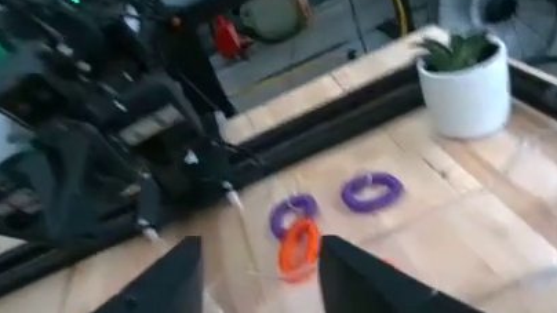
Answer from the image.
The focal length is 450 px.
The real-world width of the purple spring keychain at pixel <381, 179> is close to 6 cm.
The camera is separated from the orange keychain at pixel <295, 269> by 40 cm.
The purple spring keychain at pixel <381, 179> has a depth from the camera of 44 cm.
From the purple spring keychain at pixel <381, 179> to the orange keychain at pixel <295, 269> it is 13 cm.
